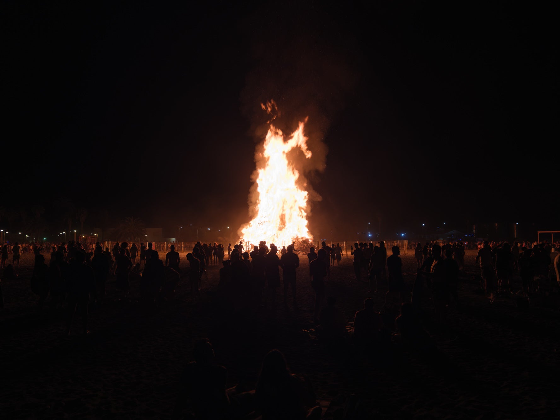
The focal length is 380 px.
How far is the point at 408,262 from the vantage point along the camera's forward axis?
27.2 metres

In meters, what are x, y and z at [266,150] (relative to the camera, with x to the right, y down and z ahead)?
(-1.45, -6.53, 42.02)

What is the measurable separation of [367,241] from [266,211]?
26.5m

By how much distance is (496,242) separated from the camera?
4289 centimetres

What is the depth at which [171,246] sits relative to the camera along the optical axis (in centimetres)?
1122

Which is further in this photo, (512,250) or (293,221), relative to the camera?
(293,221)

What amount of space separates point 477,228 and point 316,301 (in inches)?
2862

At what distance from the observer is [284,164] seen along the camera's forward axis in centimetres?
4131

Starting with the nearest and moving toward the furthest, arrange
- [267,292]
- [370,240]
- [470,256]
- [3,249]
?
[267,292] < [3,249] < [470,256] < [370,240]

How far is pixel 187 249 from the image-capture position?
49.2 meters

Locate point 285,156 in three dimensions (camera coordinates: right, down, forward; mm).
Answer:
(607, -5742, 41498)

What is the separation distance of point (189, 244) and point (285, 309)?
41837mm

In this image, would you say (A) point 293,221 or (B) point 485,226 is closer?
(A) point 293,221

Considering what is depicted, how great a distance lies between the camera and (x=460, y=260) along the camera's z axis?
18.8 meters

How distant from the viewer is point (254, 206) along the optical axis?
43.2 meters

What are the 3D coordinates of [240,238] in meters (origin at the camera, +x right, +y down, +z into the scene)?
(-4.69, 3.36, 46.32)

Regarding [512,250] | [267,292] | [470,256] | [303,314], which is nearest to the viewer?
[303,314]

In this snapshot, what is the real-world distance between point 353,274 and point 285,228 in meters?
22.1

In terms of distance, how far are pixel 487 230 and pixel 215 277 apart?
63192 mm

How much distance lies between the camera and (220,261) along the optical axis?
2655cm

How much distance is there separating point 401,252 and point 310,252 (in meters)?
27.3

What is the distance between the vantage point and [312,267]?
9.75 meters
